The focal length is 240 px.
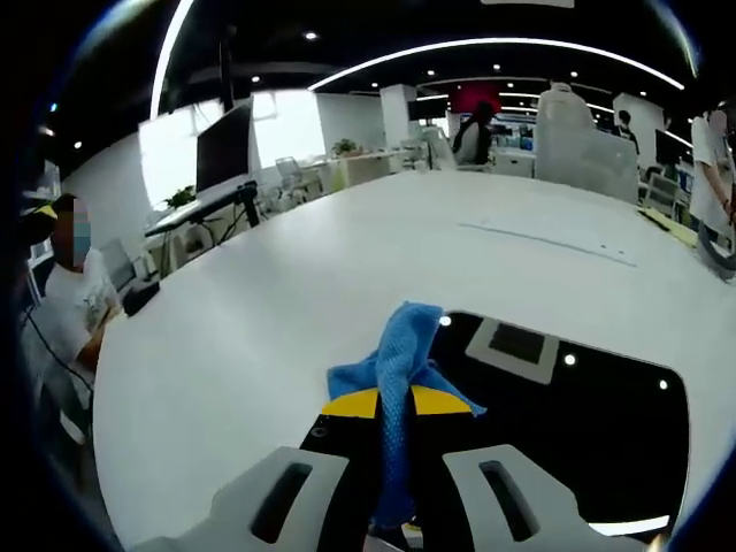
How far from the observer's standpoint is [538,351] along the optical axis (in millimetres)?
136

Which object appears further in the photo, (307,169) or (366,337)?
(307,169)

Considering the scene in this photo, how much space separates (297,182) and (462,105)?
2712 mm

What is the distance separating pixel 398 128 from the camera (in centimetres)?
505.2

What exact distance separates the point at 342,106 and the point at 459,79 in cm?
302.0

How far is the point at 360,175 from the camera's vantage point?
3453 mm

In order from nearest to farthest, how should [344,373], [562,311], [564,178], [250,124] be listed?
[344,373]
[562,311]
[250,124]
[564,178]

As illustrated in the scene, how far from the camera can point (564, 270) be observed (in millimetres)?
217

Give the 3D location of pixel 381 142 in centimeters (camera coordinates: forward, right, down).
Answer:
(581.9, -8.7, -383.7)

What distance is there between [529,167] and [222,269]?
2.70m

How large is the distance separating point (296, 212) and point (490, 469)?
2.072 feet

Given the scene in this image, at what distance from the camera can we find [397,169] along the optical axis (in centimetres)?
423.8

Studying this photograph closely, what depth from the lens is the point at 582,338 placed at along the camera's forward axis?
138 mm

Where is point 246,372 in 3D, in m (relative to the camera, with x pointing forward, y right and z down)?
(0.158, -0.107, 0.069)

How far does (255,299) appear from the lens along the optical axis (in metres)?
0.24

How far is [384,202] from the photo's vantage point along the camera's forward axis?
1.697 ft

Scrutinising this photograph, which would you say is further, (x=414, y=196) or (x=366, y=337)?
(x=414, y=196)

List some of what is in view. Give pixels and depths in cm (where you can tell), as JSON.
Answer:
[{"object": "white table", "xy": [288, 299], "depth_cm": 23.7}, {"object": "blue cleaning cloth", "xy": [398, 351], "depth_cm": 11.7}, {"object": "dark mirror", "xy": [575, 426]}, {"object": "seated person", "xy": [63, 299]}]
